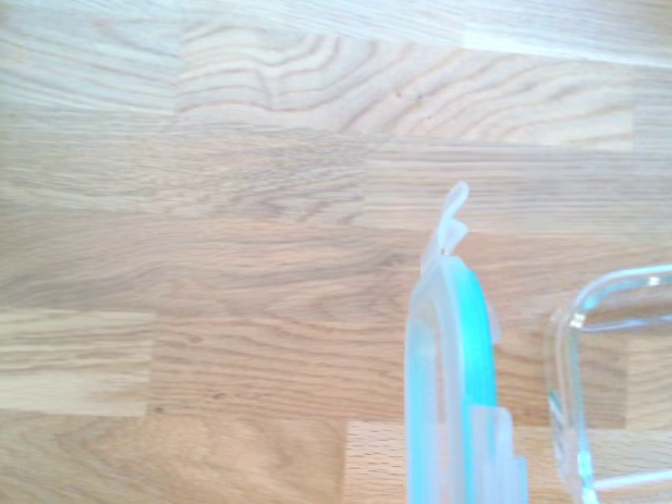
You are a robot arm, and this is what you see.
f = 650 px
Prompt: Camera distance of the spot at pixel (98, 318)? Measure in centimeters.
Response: About 32.3 centimetres

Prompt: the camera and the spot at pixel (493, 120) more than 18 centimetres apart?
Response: Yes

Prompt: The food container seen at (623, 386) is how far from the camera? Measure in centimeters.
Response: About 35.2 centimetres

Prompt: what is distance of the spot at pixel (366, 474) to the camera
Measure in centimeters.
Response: About 33.2 centimetres

